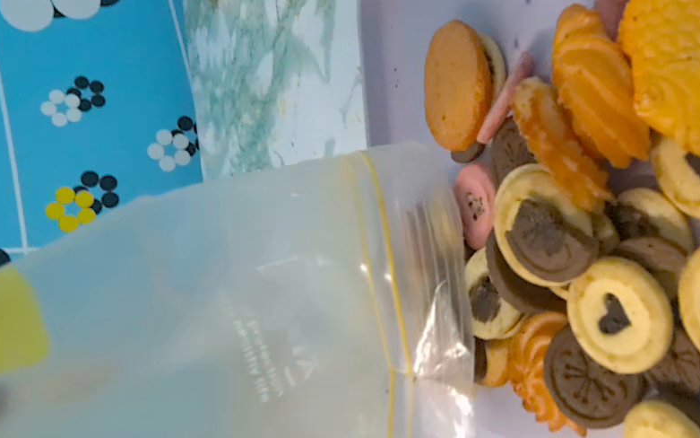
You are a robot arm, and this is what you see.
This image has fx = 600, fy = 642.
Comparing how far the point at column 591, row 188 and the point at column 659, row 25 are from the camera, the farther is the point at column 591, row 188.
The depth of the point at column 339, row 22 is 13.0 inches.
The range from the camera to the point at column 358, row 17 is 11.1 inches.
